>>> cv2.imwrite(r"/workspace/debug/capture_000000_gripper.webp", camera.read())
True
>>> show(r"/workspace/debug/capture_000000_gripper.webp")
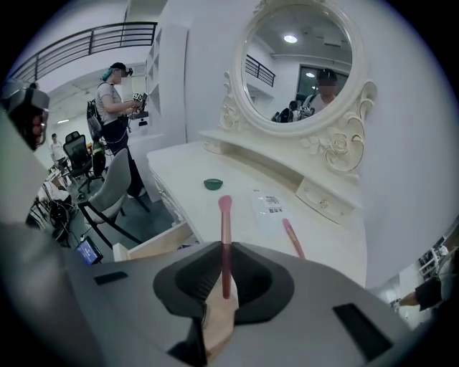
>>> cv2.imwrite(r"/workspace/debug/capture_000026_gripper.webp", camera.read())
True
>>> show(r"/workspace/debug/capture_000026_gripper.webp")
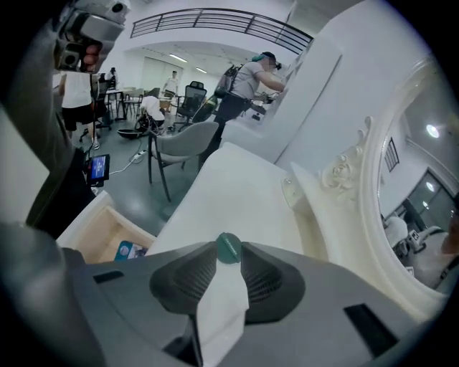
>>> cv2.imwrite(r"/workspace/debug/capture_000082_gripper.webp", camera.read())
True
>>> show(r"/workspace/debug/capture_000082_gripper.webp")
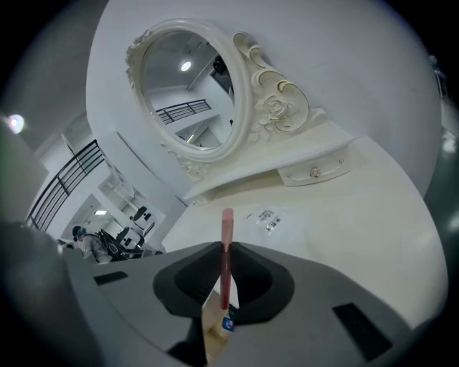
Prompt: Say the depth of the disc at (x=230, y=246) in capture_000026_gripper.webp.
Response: 17.0 cm.

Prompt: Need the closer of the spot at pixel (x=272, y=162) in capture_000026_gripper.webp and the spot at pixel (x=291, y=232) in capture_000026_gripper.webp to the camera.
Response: The spot at pixel (x=291, y=232) in capture_000026_gripper.webp.

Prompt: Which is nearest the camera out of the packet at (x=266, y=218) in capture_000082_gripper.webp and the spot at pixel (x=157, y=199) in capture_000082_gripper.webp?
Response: The packet at (x=266, y=218) in capture_000082_gripper.webp.

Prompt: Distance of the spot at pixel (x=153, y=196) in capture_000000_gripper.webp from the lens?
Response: 117.0 cm.

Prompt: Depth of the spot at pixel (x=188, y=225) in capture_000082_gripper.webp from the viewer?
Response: 52.3 cm.

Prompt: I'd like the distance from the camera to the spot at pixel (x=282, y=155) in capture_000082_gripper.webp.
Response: 24.2 cm.

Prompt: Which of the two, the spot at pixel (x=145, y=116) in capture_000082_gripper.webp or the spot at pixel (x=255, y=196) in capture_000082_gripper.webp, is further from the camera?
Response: The spot at pixel (x=145, y=116) in capture_000082_gripper.webp.

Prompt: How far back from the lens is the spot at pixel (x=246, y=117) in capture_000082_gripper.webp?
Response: 29.0 cm.

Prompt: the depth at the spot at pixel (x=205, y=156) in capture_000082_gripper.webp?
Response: 47.6 cm.

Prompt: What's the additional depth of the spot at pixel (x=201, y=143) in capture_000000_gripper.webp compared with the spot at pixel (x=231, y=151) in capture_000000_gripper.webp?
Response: 12.6 cm.

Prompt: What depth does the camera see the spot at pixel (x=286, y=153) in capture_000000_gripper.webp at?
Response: 37.6 cm.

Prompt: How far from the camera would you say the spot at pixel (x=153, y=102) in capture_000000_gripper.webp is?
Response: 106.2 cm.

